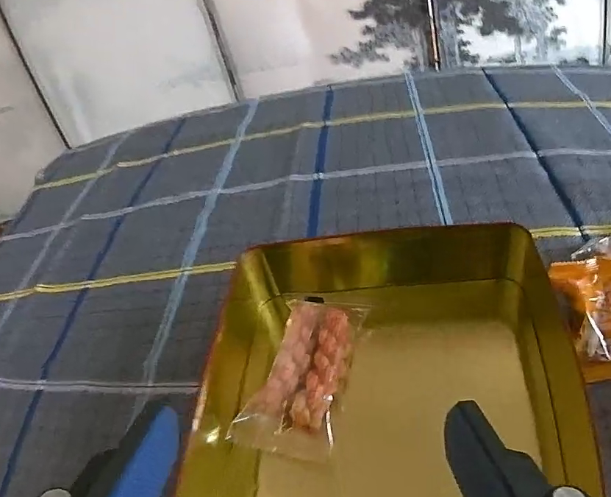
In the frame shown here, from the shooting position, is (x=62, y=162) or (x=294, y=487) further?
(x=62, y=162)

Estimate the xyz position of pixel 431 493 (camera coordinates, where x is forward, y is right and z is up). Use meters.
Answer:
(0.189, 0.061, -0.117)

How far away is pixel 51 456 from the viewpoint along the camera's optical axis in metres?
0.247

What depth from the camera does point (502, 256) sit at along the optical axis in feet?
0.848

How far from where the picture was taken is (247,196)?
41.7cm

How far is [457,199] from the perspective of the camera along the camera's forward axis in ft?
1.140

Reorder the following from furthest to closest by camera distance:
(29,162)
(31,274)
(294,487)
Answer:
1. (29,162)
2. (31,274)
3. (294,487)

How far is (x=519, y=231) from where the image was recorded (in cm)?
24.0

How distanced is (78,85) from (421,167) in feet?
3.268

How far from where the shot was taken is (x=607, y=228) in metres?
0.287

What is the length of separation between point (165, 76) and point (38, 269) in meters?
0.767

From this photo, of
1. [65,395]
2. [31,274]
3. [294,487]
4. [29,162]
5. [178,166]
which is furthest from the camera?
[29,162]

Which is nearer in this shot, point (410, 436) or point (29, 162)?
point (410, 436)

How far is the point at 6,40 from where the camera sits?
0.894 m

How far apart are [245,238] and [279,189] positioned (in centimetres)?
6.8

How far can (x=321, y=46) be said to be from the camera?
0.983 m

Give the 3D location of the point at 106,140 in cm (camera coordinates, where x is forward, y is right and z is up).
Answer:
(64.9, -31.0, 17.4)

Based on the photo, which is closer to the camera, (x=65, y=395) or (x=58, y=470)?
(x=58, y=470)

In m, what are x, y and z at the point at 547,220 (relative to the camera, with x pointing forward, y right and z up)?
(0.307, 0.182, 0.024)

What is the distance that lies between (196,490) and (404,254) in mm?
177

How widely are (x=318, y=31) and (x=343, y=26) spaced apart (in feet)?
0.191

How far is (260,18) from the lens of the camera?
3.118ft

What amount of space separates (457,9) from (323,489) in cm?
99.9
